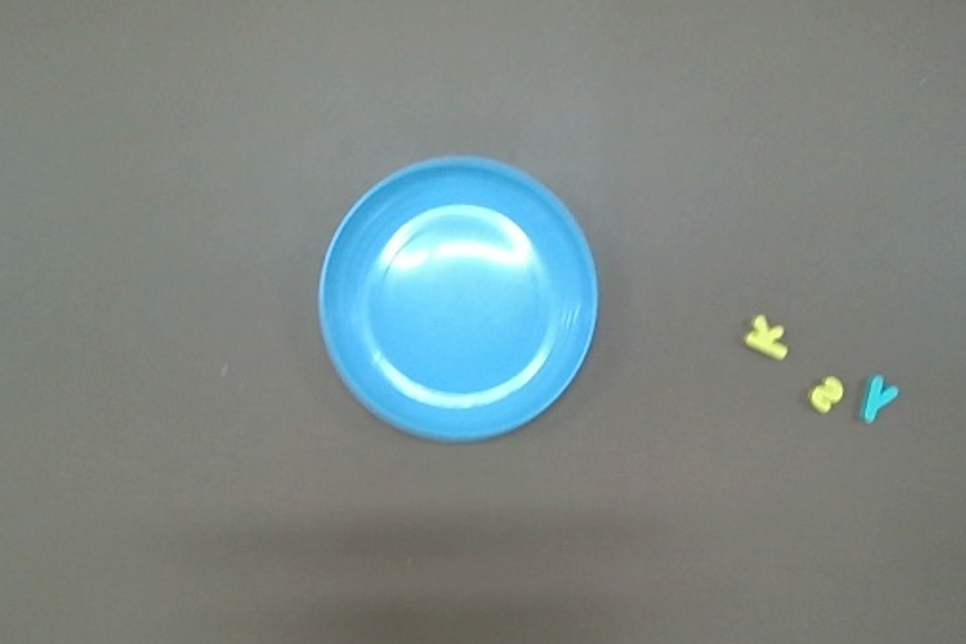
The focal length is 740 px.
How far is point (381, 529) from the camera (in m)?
0.569
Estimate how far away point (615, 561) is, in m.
0.579
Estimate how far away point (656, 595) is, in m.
0.584
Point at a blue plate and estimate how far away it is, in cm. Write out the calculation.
Pixel: (459, 274)
Edges: (458, 158), (458, 439)
Size in the image = 439 - 158 = 281 px
Actual size ≈ 20.0 cm
Distance from the camera = focal length * actual size / size in the image = 740 * 20.0 / 281 = 52.7 cm
